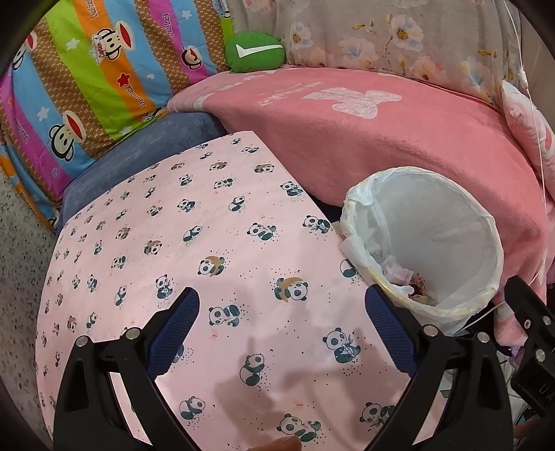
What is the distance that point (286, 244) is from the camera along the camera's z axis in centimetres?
25.4

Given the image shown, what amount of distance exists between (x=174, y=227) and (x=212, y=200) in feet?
0.242

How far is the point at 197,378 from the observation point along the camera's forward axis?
0.524ft

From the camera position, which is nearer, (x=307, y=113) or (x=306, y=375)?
(x=306, y=375)

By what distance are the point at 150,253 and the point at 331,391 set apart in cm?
29.2

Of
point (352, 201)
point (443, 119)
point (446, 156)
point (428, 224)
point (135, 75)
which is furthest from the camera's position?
point (135, 75)

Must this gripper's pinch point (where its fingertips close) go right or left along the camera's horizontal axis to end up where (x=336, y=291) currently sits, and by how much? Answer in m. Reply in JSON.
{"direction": "right", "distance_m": 0.056}

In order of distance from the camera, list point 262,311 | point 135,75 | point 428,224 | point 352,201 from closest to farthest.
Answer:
point 262,311 → point 352,201 → point 428,224 → point 135,75

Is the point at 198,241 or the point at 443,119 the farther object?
the point at 443,119

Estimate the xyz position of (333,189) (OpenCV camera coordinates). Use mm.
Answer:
(123, -92, 504)

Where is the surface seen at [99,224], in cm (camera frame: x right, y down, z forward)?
(-40.8, -0.5, 34.7)

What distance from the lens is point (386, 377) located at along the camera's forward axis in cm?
14.0

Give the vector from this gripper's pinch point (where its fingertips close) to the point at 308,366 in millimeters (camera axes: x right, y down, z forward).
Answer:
(24, 90, 31)

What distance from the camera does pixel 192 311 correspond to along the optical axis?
101mm

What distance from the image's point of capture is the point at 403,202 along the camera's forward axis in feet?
1.111

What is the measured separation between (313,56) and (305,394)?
1.318 meters

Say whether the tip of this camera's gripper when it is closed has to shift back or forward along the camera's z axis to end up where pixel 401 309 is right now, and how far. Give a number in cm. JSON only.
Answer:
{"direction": "back", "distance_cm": 4.9}

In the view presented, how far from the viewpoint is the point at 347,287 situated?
20.7 centimetres

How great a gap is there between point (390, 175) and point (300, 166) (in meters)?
0.287

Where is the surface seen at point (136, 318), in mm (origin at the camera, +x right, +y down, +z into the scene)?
(-185, 116, 206)

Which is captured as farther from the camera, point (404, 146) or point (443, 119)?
point (443, 119)

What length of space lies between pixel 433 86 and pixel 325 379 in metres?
1.063

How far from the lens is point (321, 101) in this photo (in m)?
0.452

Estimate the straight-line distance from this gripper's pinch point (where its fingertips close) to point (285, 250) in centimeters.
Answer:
11.8

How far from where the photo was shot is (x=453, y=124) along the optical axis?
356mm

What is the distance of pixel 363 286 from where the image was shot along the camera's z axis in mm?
204

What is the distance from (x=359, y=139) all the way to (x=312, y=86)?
34.9cm
